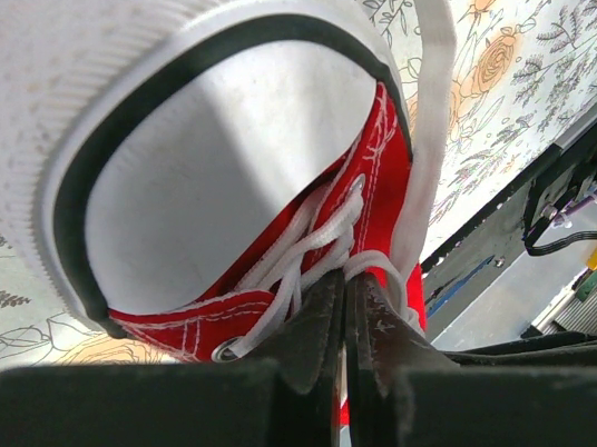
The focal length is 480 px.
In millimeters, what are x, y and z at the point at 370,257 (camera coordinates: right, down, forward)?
(21, 10, 137)

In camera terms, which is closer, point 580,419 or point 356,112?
point 580,419

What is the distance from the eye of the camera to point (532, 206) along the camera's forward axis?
1.091 feet

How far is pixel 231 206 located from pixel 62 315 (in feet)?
0.264

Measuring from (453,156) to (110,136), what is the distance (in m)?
0.191

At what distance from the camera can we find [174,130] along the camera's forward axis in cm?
6.4

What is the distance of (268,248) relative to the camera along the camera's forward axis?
10.2 centimetres

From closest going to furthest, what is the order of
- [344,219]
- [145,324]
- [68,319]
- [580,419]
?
[580,419], [145,324], [344,219], [68,319]

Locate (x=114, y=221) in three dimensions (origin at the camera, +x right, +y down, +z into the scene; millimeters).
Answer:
(-25, 0, 69)

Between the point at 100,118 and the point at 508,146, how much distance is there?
0.246 meters

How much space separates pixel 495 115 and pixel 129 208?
0.663 ft

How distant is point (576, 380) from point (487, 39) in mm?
181

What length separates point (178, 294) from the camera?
87 millimetres

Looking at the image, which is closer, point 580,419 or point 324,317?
point 580,419

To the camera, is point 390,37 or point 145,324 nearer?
point 145,324

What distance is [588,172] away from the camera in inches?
13.72

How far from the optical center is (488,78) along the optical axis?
0.198 m

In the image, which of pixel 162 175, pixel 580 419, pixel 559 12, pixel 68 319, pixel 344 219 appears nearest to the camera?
pixel 580 419

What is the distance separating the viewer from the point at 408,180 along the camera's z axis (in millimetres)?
139

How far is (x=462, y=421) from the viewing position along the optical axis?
0.030 m

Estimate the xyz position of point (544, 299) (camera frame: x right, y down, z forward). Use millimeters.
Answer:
(366, 114, 673)

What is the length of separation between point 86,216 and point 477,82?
17.6cm

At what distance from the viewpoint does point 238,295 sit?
3.87 inches
